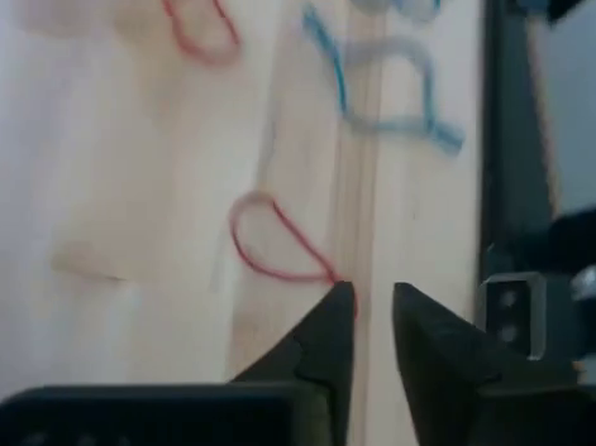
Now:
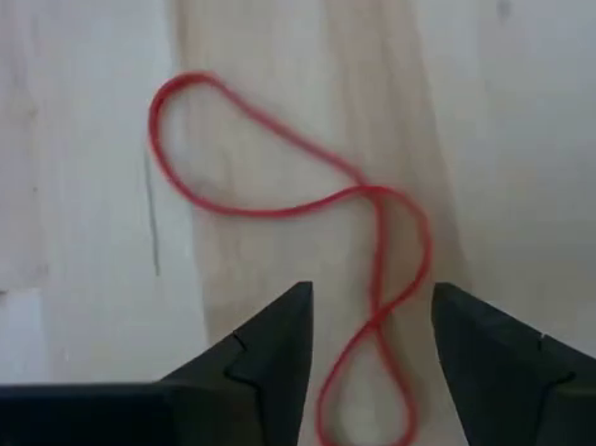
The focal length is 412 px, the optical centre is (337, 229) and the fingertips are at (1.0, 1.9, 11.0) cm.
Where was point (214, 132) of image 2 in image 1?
[263, 226]
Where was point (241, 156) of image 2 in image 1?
[273, 242]
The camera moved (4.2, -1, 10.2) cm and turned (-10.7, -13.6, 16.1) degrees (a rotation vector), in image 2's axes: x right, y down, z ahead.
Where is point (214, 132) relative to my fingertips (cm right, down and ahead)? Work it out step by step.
Match in image 1: (263, 226)
Lens distortion: small
With the camera's turn undone = (263, 226) rotated by (10.7, 13.6, -16.1) degrees = (351, 156)
Disparity in x = 351 - 214 = 137 px
Pixels from centre = 351 - 337 = 14 px
Depth = (focal length * move right - pixels from centre * move ahead) / disparity = (412 * 4.2 - 14 * 10.2) / 137 = (1730.4 - 142.8) / 137 = 1587.6 / 137 = 11.6 cm
Right of the camera = (x - centre x) * depth / focal length = (214 - 337) * 11.6 / 412 = -3.5 cm
Down from the camera = (y - centre y) * depth / focal length = (132 - 229) * 11.6 / 412 = -2.7 cm
From the fingertips = (right, down, depth) - fingertips = (-3.5, -2.7, 11.6) - (1.0, 1.9, 11.0) = (-4.5, -4.6, 0.6) cm
Is that point where the fingertips would close? no
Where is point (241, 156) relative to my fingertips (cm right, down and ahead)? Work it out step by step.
Match in image 1: (273, 242)
Lens distortion: small
With the camera's turn undone = (273, 242) rotated by (10.7, 13.6, -16.1) degrees = (366, 169)
Disparity in x = 366 - 241 = 125 px
Pixels from centre = 366 - 337 = 29 px
Depth = (focal length * move right - pixels from centre * move ahead) / disparity = (412 * 4.2 - 29 * 10.2) / 125 = (1730.4 - 295.8) / 125 = 1434.6 / 125 = 11.5 cm
Right of the camera = (x - centre x) * depth / focal length = (241 - 337) * 11.5 / 412 = -2.7 cm
Down from the camera = (y - centre y) * depth / focal length = (156 - 229) * 11.5 / 412 = -2.0 cm
From the fingertips = (right, down, depth) - fingertips = (-2.7, -2.0, 11.5) - (1.0, 1.9, 11.0) = (-3.7, -3.9, 0.5) cm
Is that point where the fingertips would close? no
